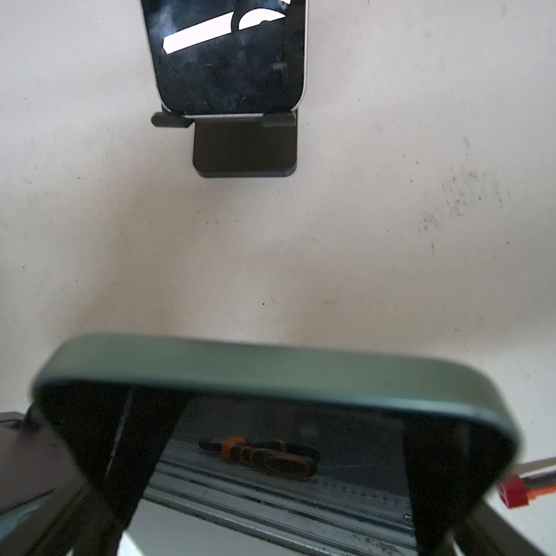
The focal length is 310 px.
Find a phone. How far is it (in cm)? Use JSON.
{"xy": [227, 49], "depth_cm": 14.4}
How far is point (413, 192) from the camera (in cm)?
20.8
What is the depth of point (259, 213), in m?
0.215
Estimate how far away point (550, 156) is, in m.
0.203
